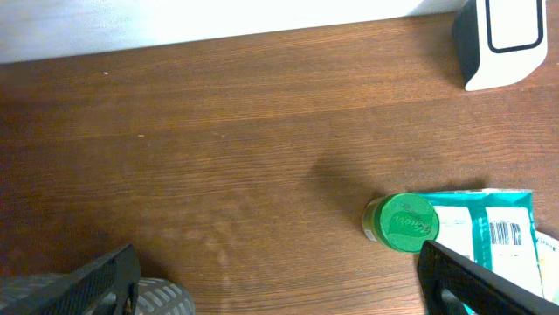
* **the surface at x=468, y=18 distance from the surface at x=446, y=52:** 60 millimeters
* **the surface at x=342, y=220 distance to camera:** 399 millimeters
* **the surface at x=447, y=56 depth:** 449 millimeters
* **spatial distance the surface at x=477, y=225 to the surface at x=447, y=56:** 263 millimeters
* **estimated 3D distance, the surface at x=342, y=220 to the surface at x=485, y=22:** 326 millimeters
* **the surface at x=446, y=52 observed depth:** 450 millimeters
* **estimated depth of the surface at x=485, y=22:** 372 millimeters
